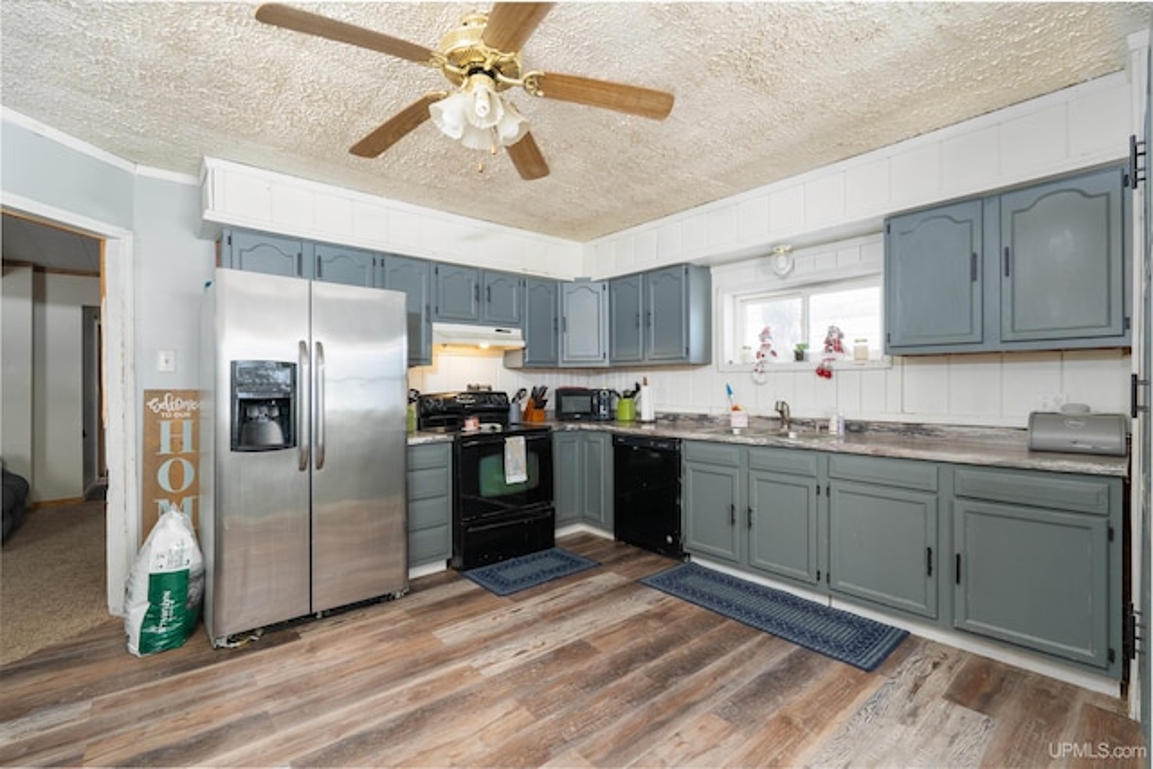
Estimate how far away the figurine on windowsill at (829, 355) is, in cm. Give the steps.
Opposite edges: (839, 327), (824, 379)
True size ≈ 35.0 cm
Size in the image = √((839 − 824)² + (379 − 327)²) = 54 px
Focal length ≈ 520 px
Distance = focal length × true size / size in the image = 520 × 35.0 / 54 = 337.0 cm
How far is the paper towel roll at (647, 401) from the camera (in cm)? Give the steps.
Opposite edges: (645, 379), (650, 421)
True size ≈ 35.3 cm
Size in the image = √((650 − 645)² + (421 − 379)²) = 42 px
Distance = focal length × true size / size in the image = 520 × 35.3 / 42 = 437.0 cm
